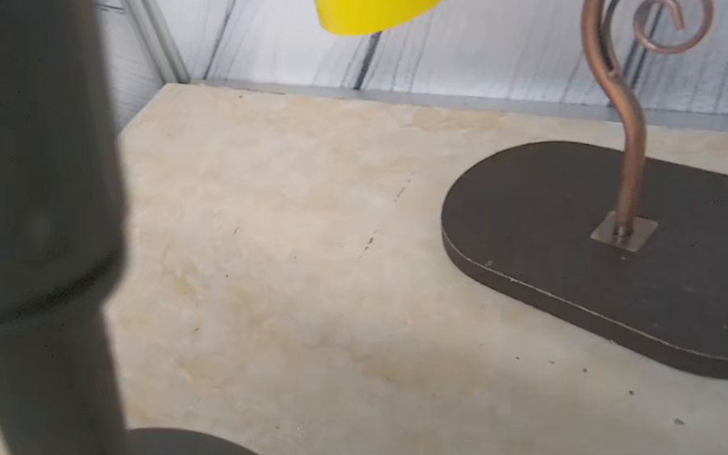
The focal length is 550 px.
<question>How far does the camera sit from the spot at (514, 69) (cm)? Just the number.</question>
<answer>55.6</answer>
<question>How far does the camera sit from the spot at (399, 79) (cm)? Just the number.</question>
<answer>60.5</answer>
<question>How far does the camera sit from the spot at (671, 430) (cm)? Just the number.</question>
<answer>32.9</answer>
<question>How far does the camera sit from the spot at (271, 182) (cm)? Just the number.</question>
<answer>53.6</answer>
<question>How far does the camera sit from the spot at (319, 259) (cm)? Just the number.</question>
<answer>45.5</answer>
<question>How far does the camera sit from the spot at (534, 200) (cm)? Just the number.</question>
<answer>42.9</answer>
